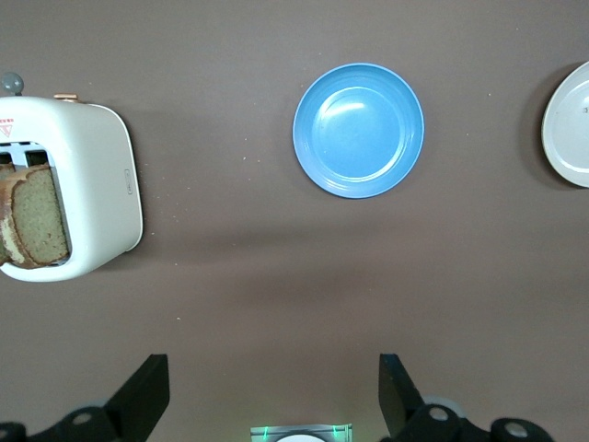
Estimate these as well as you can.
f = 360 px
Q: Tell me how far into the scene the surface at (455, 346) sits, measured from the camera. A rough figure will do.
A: 65 centimetres from the camera.
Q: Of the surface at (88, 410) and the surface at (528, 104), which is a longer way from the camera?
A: Farther: the surface at (528, 104)
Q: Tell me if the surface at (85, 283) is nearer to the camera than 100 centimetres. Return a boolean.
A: true
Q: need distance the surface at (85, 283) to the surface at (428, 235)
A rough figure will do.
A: ~60 centimetres
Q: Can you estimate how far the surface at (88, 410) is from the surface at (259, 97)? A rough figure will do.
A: Roughly 51 centimetres in a straight line.
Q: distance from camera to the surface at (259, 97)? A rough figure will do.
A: Estimated at 55 centimetres.
